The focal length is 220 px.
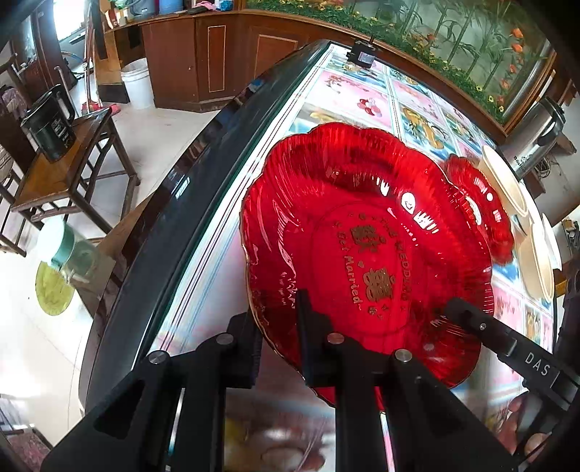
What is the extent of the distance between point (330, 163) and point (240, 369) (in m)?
0.162

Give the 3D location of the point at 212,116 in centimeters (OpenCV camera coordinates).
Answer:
(-44.5, -81.5, 129.8)

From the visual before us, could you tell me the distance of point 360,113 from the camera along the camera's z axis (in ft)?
0.833

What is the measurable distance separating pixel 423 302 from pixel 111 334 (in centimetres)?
22.7

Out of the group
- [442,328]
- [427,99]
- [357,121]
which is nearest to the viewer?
[442,328]

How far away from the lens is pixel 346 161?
6.95 inches

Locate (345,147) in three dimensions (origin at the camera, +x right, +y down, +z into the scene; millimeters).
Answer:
(56, -76, 172)

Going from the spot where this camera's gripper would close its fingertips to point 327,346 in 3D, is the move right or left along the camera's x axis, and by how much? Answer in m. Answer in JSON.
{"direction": "right", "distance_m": 0.018}

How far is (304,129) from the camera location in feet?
0.705

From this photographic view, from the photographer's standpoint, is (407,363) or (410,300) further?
(410,300)

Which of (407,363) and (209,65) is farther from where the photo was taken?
(209,65)

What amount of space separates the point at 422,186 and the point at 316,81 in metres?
0.230

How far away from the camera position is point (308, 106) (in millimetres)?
239

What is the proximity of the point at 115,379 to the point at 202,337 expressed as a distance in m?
0.070

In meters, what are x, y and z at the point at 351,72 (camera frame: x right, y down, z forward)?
(0.142, -0.320, 0.330)

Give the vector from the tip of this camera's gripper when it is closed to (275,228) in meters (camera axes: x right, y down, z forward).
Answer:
(-0.002, -0.041, 0.015)

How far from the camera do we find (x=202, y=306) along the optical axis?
0.417 feet

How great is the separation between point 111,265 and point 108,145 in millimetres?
673

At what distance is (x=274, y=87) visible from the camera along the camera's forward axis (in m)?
0.249

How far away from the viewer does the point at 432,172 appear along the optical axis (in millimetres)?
168

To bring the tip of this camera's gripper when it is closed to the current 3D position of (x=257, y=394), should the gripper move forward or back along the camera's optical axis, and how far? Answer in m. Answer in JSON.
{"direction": "back", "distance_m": 0.024}

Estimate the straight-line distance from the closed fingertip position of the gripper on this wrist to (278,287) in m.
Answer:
0.006

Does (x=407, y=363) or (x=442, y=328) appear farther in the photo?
(x=442, y=328)

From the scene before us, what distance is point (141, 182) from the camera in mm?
1007

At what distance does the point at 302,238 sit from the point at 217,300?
0.231 ft

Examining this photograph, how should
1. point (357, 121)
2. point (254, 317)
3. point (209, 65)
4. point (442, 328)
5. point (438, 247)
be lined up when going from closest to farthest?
point (254, 317), point (442, 328), point (438, 247), point (357, 121), point (209, 65)

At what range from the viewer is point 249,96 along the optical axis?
232 mm
